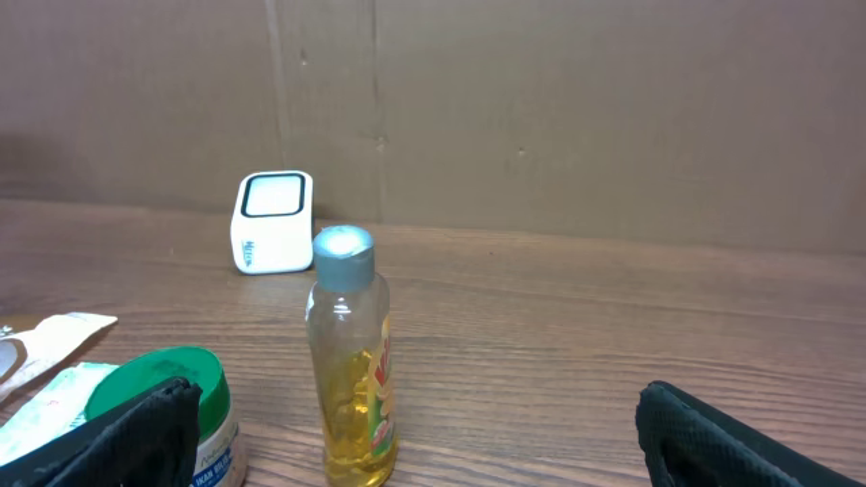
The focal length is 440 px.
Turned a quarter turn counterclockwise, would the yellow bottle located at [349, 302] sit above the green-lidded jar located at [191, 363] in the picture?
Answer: yes
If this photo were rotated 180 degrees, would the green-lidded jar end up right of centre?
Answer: yes
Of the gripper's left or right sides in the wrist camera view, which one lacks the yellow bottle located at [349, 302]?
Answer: right
